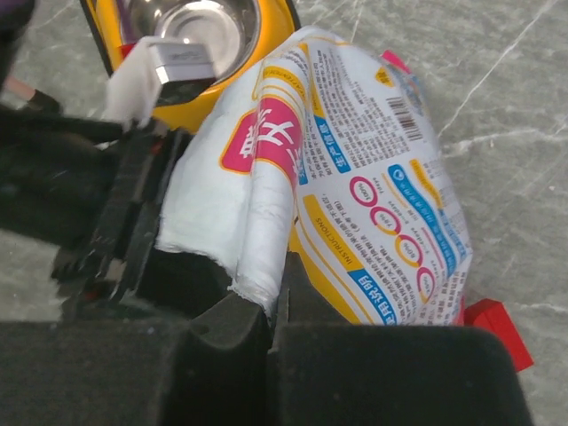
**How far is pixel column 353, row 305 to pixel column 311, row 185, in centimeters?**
6.1 cm

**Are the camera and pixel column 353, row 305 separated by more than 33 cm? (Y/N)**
N

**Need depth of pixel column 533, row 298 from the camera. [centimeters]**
38.4 cm

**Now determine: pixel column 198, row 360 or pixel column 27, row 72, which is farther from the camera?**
pixel column 27, row 72

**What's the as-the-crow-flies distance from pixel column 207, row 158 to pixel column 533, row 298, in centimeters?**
38.2 cm

